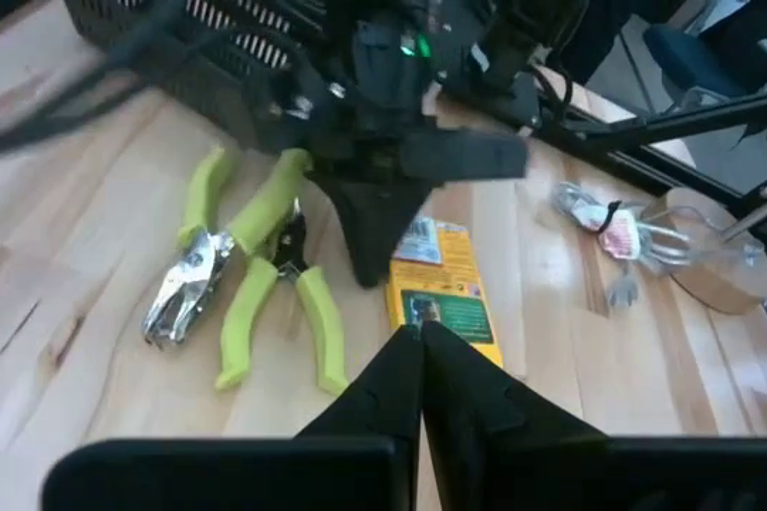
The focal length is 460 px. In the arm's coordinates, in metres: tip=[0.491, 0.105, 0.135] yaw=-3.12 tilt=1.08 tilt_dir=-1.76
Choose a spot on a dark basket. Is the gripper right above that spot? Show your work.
Dark basket: pixel (205, 84)
Spot straight below the gripper: (291, 485)
Gap right in the image ≈ -0.094 m
Gap up in the image ≈ 0.218 m
Image right, in the arm's axes = (cos(yaw), sin(yaw)) = (cos(-3.12), sin(-3.12)) = (-1.000, -0.022)
Image up, in the arm's axes = (-sin(yaw), cos(yaw)) = (0.022, -1.000)
Move = gap right · image right + gap up · image up = -0.094 · (-1.000, -0.022) + 0.218 · (0.022, -1.000) = (0.099, -0.216) m
New position = tip + move = (0.491, 0.105) + (0.099, -0.216) = (0.590, -0.111) m
Distance to move = √(0.099² + (-0.216)²) = 0.238 m
Lined up (within 0.02 m)? 0.238 ≥ 0.02, so no
